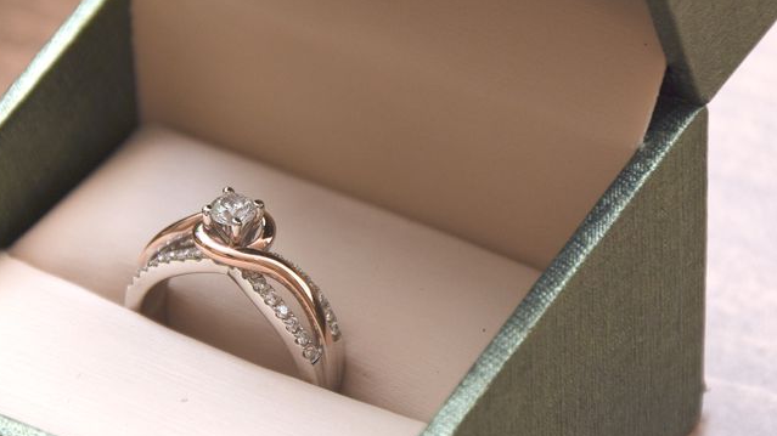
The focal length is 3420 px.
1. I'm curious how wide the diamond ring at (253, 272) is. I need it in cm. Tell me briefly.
Probably around 1.9 centimeters.
